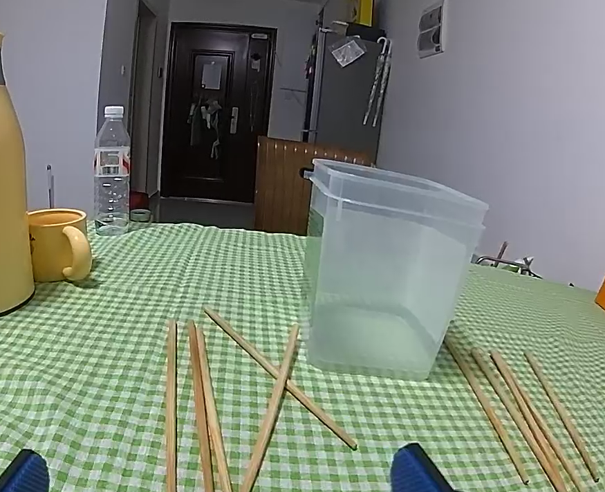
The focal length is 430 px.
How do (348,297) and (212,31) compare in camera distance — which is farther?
(212,31)

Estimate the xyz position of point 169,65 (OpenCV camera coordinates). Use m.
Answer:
(-1.414, -2.167, 4.494)

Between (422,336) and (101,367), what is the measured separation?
293 millimetres

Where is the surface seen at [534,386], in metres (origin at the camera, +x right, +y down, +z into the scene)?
(0.278, 0.143, 0.425)

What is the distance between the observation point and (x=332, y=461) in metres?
0.269

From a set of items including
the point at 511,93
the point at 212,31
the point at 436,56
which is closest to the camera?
the point at 511,93

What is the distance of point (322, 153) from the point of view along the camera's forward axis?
149.9cm

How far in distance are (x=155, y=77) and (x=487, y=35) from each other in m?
3.492

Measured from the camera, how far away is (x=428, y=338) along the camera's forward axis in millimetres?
388

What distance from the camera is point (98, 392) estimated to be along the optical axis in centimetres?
28.9

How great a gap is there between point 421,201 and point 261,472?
24.1cm

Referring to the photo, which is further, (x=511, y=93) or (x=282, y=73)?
(x=282, y=73)

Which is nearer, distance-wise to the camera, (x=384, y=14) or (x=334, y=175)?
(x=334, y=175)

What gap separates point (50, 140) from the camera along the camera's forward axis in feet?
8.069

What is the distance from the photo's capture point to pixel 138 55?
11.454 feet

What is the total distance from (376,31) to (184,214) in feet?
8.209

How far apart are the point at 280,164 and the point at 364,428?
4.057ft

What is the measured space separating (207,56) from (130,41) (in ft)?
5.381

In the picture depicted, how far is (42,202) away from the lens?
2561 mm

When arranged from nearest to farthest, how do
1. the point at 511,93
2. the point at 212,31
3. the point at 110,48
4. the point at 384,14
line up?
the point at 511,93, the point at 110,48, the point at 384,14, the point at 212,31

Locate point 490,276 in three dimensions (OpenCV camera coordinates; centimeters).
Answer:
(40.5, 4.7, 84.9)

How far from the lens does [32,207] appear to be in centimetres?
255.5

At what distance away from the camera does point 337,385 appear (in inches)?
14.33
